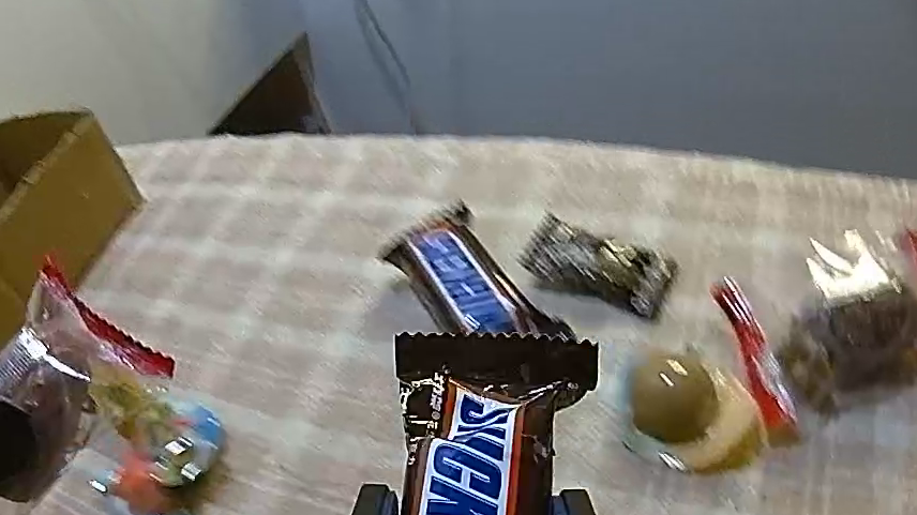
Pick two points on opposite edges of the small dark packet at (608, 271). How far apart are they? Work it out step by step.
True size ≈ 5.4 cm
Edge pixels: (528, 242), (667, 293)
Apparent size = √((667 - 528)² + (293 - 242)²) = 148 px
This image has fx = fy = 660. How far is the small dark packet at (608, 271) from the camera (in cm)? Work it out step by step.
Depth = focal length × true size / apparent size = 660 × 5.4 / 148 = 24.1 cm
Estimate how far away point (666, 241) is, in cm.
24.1
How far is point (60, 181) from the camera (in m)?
0.283
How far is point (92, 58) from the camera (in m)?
0.486
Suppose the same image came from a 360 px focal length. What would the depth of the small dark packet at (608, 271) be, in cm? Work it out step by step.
Depth = focal length × true size / apparent size = 360 × 5.4 / 148 = 13.1 cm
